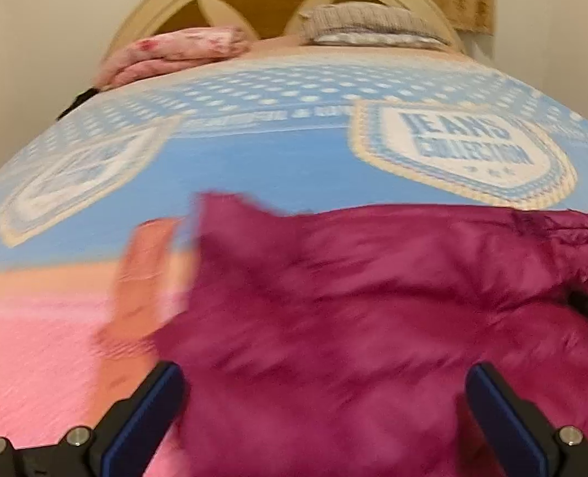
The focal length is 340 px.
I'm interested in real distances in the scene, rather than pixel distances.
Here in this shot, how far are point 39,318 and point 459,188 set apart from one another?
40.1cm

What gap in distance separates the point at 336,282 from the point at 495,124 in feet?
1.508

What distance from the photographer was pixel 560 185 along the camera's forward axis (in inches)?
12.09

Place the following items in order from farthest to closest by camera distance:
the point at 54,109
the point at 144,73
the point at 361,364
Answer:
the point at 54,109 → the point at 144,73 → the point at 361,364

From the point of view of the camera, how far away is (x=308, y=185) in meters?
0.317

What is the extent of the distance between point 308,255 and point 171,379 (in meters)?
0.091

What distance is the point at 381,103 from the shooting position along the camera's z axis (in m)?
0.507

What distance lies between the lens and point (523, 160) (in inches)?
13.93

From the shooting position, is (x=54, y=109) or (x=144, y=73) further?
(x=54, y=109)

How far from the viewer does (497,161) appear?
351mm

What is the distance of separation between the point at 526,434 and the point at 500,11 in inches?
77.22

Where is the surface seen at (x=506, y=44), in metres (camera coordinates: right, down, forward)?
(1.090, -1.072, 1.316)

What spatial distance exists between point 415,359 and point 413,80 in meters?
0.693

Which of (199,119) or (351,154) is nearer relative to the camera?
(351,154)

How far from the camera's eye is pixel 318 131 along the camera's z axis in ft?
1.380

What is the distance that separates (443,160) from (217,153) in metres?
0.264

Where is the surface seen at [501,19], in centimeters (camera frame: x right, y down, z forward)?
(103.2, -118.2, 123.3)

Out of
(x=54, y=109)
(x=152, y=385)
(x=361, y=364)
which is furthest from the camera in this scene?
(x=54, y=109)

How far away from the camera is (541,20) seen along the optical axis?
1.162 metres

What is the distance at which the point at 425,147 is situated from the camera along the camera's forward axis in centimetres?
37.5

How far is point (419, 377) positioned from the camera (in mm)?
115

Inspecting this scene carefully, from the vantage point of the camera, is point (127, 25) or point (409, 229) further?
point (127, 25)

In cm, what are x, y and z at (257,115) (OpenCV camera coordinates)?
(-5.8, -18.6, 48.6)
